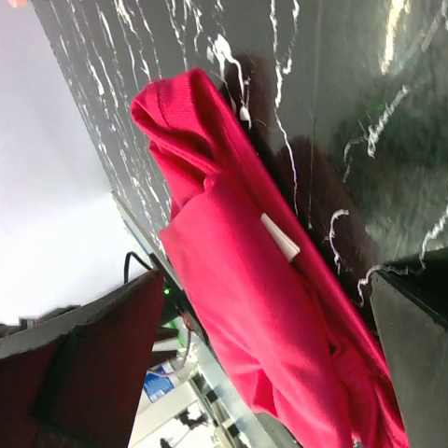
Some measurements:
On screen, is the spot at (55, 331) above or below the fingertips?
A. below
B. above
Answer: A
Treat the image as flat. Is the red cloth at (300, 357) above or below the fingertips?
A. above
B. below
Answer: B
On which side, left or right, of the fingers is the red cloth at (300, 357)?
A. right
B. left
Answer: A
